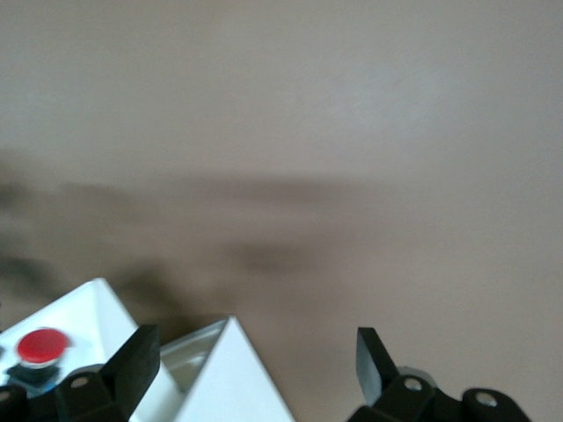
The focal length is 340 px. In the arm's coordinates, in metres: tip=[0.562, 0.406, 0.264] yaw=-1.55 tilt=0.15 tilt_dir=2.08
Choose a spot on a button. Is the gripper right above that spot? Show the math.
Button: pixel (40, 345)
Where the gripper would land: (300, 219)
Offset right in the image ~ -0.221 m
Offset up in the image ~ -0.080 m
Image right, in the arm's axes = (cos(yaw), sin(yaw)) = (cos(-1.55), sin(-1.55)) = (0.021, -1.000)
Image up, in the arm's axes = (-sin(yaw), cos(yaw)) = (1.000, 0.021)
Move = offset right * image right + offset up * image up = -0.221 * (0.021, -1.000) + (-0.080) * (1.000, 0.021) = (-0.085, 0.219) m
Goal = tip + move = (0.562, 0.406) + (-0.085, 0.219) = (0.477, 0.625) m
Length of the move = sqrt((-0.085)**2 + 0.219**2) = 0.235 m
Lined up (within 0.02 m)? 0.235 >= 0.02, so no
